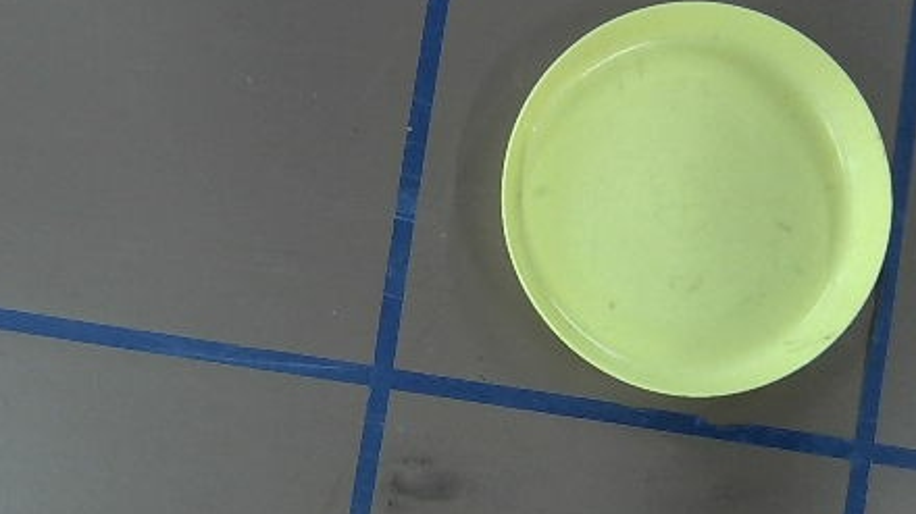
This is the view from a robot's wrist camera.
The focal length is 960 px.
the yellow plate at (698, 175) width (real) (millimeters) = 183
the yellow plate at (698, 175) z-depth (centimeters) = 46.3
